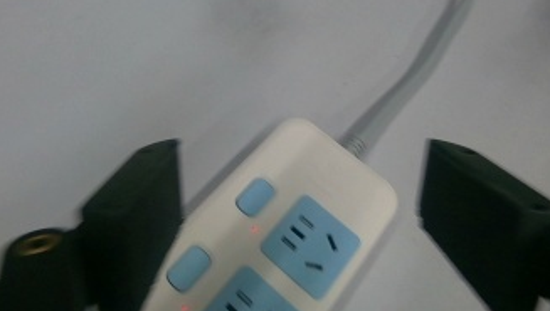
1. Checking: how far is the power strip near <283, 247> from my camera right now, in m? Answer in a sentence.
Relative to the camera, the power strip near <283, 247> sits at a depth of 0.160 m.
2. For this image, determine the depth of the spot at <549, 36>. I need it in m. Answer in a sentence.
The spot at <549, 36> has a depth from the camera of 0.281 m.
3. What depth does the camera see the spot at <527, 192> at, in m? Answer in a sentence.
In camera coordinates, the spot at <527, 192> has a depth of 0.072 m.
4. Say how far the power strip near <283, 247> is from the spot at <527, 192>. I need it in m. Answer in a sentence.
From the power strip near <283, 247> to the spot at <527, 192> it is 0.104 m.
